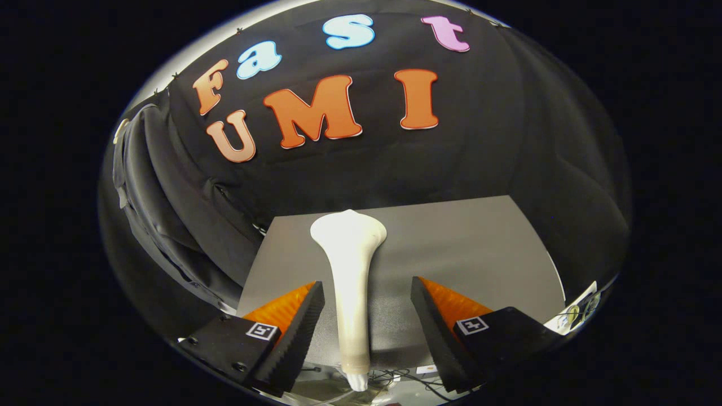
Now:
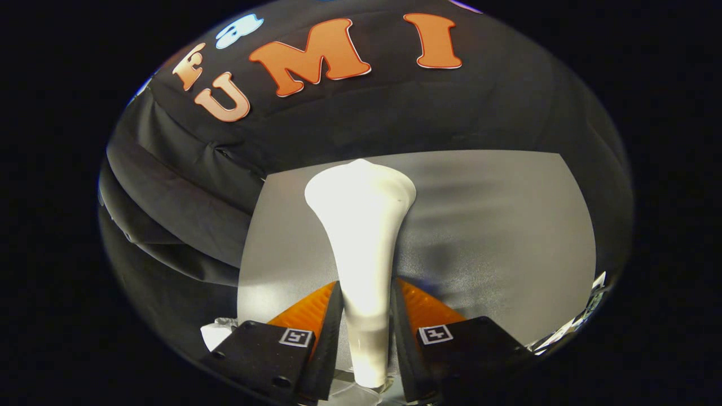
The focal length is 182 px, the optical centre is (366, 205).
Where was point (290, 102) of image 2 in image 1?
[291, 155]
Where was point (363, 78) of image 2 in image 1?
[355, 139]
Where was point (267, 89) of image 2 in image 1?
[273, 138]
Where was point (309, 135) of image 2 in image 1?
[304, 187]
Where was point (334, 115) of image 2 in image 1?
[327, 171]
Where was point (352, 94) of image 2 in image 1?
[344, 153]
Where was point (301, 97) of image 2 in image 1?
[301, 152]
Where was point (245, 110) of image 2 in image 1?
[250, 154]
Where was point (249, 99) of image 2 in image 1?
[256, 144]
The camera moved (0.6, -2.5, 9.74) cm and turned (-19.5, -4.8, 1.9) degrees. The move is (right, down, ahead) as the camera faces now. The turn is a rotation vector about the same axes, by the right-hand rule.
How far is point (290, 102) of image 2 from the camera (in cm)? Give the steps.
Match in image 1: (291, 155)
Lens distortion: too large to triangulate
Depth ≈ 66.1 cm
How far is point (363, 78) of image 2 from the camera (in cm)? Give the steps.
Match in image 1: (355, 139)
Lens distortion: too large to triangulate
Depth ≈ 55.9 cm
